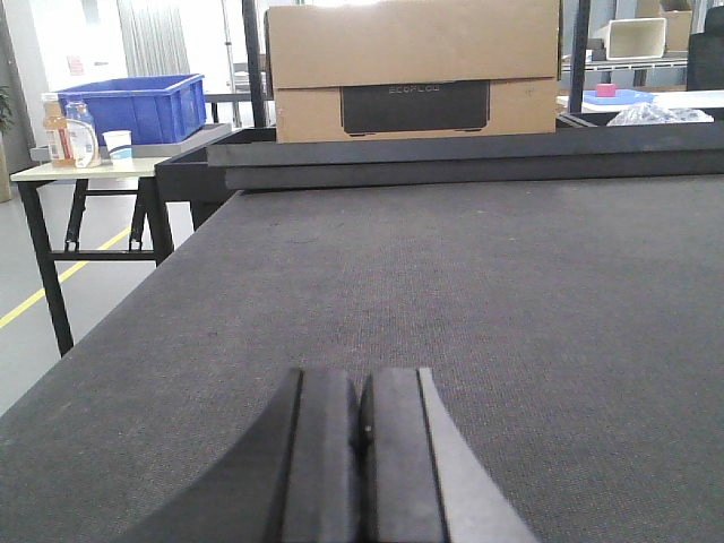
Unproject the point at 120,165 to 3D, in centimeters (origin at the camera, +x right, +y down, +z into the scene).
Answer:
(-58.5, -20.9, 144.1)

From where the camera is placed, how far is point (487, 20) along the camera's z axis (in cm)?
88.6

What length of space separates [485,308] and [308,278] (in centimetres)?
19.1

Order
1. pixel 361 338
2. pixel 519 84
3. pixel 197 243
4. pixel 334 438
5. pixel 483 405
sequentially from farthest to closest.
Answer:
1. pixel 519 84
2. pixel 197 243
3. pixel 361 338
4. pixel 483 405
5. pixel 334 438

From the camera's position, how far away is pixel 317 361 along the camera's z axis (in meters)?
0.431

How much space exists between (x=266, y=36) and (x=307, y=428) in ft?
3.156

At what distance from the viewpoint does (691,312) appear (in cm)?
47.2

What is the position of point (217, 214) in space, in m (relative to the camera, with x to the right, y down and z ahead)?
(-0.203, -0.051, 0.865)

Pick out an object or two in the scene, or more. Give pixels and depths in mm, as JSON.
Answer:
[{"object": "side table", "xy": [79, 174], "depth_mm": 1405}, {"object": "blue bin", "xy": [139, 104], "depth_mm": 1490}, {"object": "black panel", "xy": [416, 109], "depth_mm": 933}]

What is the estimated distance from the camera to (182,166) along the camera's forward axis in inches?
52.39

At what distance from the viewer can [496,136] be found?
91.2cm

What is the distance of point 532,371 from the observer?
0.403 metres

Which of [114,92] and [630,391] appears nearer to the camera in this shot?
[630,391]

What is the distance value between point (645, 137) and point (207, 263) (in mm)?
713

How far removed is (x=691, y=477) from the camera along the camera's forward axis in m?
0.301

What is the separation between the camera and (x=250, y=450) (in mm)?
87

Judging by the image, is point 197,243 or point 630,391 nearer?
point 630,391

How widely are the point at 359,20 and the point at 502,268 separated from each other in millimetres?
514
